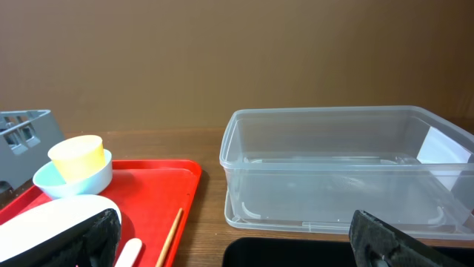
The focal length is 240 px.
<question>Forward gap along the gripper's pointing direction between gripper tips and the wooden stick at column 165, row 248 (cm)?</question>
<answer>13.9 cm</answer>
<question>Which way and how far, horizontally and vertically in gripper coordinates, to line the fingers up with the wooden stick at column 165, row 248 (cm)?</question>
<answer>left: 8.8 cm / down: 18.5 cm</answer>
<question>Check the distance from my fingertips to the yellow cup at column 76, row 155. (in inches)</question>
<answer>14.2 in</answer>
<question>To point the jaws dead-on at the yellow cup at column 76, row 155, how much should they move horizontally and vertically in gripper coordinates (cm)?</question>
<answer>left: 24.3 cm / down: 11.1 cm</answer>
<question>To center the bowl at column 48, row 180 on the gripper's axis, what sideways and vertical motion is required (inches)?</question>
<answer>left: 12.0 in / down: 6.3 in</answer>
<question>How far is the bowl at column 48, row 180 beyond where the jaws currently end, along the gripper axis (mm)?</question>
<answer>247 mm</answer>
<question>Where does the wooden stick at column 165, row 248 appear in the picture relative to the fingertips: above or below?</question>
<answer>below</answer>
